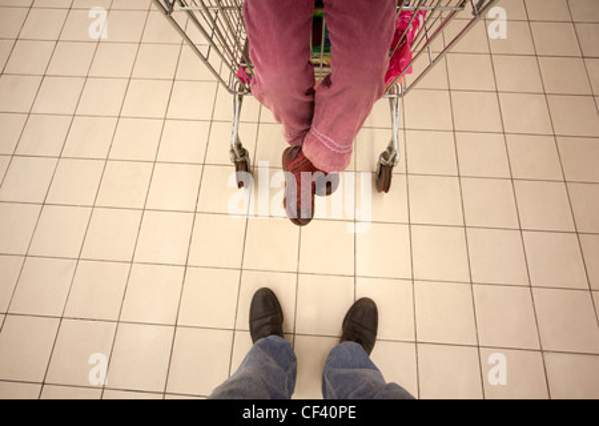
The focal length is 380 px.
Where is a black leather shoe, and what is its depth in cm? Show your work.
Pixel: (361, 325)
Edge pixels: (364, 298), (364, 349)
Size in pixels = 349 − 298 = 51 px
Actual size ≈ 17.6 cm
Distance = focal length × actual size ÷ size in pixels = 380 × 17.6 ÷ 51 = 131.1 cm
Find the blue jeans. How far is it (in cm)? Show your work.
Pixel: (282, 373)
Edge pixels: (218, 386), (413, 397)
Size in pixels = √((413 − 218)² + (397 − 386)²) = 195 px
Actual size ≈ 58.0 cm
Distance = focal length × actual size ÷ size in pixels = 380 × 58.0 ÷ 195 = 113.0 cm
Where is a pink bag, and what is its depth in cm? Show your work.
Pixel: (403, 45)
Edge pixels: (389, 85), (413, 12)
Size in pixels = √((413 − 389)² + (85 − 12)²) = 77 px
Actual size ≈ 21.0 cm
Distance = focal length × actual size ÷ size in pixels = 380 × 21.0 ÷ 77 = 103.6 cm
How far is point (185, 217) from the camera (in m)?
1.511
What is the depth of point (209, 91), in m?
1.705
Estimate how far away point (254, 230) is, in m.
1.485
